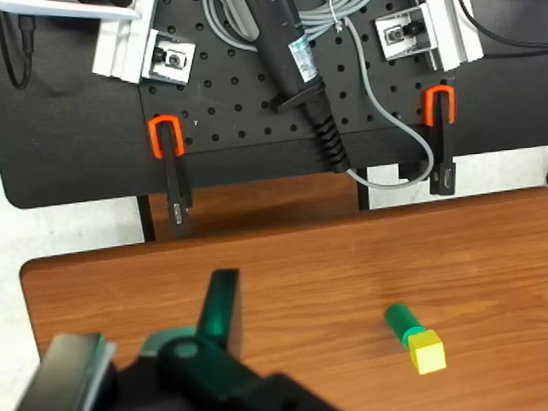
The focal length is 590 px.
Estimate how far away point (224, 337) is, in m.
0.12
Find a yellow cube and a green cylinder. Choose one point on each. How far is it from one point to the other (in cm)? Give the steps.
Yellow cube: pixel (426, 346), depth ≈ 61.1 cm
Green cylinder: pixel (401, 320), depth ≈ 65.9 cm
Difference in the image plane ≈ 2.6 cm
Depth difference = 65.9 - 61.1 = 4.8 cm
Distance = √(difference in the image plane² + depth difference²) = √(2.6² + 4.8²) = 5.5 cm
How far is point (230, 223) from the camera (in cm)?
76.6
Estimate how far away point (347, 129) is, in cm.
60.6
